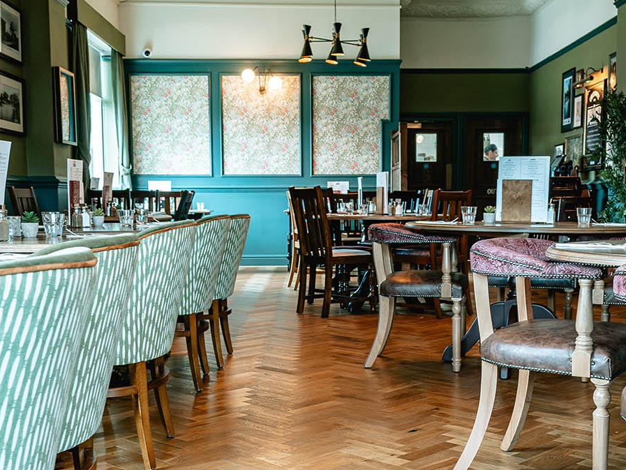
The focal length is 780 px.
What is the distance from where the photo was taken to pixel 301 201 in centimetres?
632

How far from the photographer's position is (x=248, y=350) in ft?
15.9

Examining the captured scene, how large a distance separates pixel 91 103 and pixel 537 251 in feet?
27.2

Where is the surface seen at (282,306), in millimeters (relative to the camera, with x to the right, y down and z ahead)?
(-272, 640, 6943)

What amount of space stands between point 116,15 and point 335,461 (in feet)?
30.3

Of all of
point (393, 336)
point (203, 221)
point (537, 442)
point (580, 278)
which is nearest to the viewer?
point (580, 278)

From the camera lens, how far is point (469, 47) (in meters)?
11.8

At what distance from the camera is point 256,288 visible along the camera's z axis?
8508mm

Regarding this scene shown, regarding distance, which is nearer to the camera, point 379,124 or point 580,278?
point 580,278

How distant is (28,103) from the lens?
24.9 feet

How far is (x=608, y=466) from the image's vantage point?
2525mm

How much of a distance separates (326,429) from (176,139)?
27.2 feet

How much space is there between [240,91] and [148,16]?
1.60 m

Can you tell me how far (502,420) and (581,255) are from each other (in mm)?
1361

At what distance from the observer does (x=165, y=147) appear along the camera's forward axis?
10896 mm

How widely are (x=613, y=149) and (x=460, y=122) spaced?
4.44m

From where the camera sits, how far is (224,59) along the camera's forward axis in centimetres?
1089

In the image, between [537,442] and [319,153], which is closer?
[537,442]

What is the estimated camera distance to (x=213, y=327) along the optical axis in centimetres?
427

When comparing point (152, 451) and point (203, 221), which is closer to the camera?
point (152, 451)

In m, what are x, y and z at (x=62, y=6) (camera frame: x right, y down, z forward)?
(-2.49, -2.26, 8.07)

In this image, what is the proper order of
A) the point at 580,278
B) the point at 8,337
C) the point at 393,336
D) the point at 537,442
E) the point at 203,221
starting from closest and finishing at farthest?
the point at 8,337 → the point at 580,278 → the point at 537,442 → the point at 203,221 → the point at 393,336

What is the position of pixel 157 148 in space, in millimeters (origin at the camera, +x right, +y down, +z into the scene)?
(-2123, -1168, 10883)
